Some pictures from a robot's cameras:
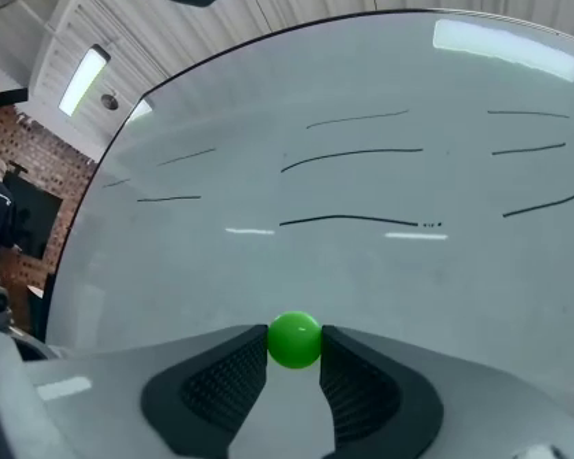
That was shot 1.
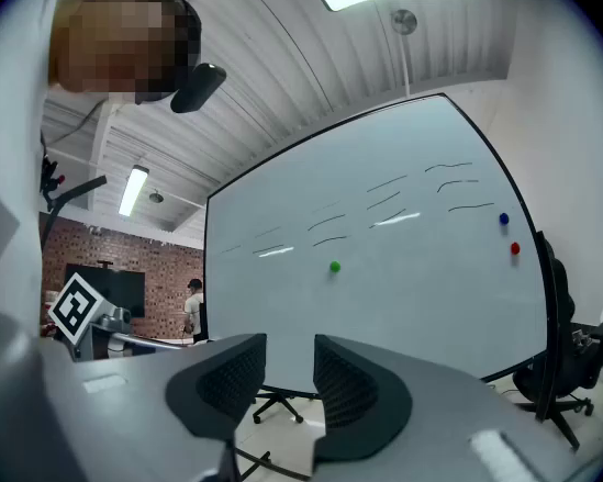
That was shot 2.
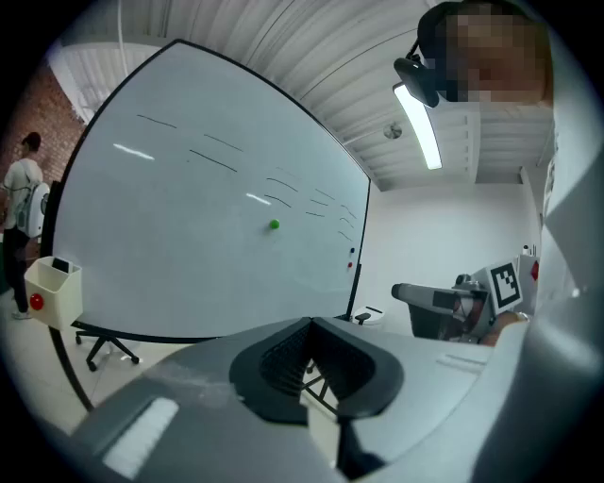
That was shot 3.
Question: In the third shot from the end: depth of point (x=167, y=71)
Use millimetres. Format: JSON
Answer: {"estimate_mm": 1438}

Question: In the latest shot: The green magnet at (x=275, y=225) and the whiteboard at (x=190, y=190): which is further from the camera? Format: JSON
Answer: {"estimate": "green magnet"}

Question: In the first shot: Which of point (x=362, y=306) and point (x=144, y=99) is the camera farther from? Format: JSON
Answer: {"estimate": "point (x=144, y=99)"}

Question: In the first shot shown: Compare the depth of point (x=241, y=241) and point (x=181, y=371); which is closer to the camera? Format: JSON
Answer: {"estimate": "point (x=181, y=371)"}

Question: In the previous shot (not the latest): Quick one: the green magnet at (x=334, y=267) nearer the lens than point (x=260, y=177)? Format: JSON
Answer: {"estimate": true}

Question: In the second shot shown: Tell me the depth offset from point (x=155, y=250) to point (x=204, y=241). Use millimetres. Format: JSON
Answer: {"estimate_mm": -1717}

